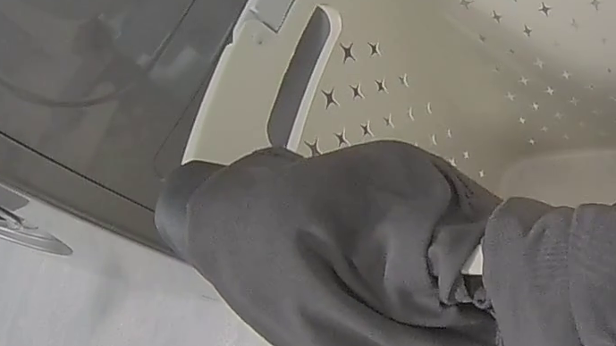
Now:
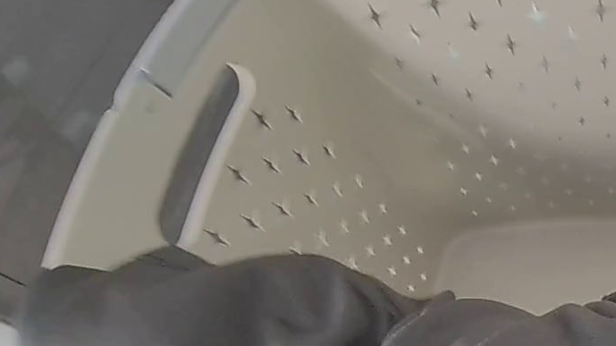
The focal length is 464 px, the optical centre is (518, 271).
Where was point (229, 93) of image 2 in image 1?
[321, 30]
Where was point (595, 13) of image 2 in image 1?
out of view
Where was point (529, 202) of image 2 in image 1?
[582, 132]
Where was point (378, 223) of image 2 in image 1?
[445, 146]
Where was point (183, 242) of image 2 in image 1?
[290, 147]
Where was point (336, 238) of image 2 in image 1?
hidden
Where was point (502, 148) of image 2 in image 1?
[558, 80]
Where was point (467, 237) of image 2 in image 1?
[524, 164]
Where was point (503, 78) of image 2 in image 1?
[558, 15]
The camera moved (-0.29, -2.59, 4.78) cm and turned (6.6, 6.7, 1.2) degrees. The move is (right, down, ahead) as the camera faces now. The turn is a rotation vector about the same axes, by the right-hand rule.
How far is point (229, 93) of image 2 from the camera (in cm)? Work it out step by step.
Same point in image 1: (321, 30)
Lens distortion: too large to triangulate
Depth by eye ≈ 22.7 cm
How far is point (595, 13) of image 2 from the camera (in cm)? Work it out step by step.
Same point in image 1: out of view, so can't triangulate
Depth by eye ≈ 26.5 cm
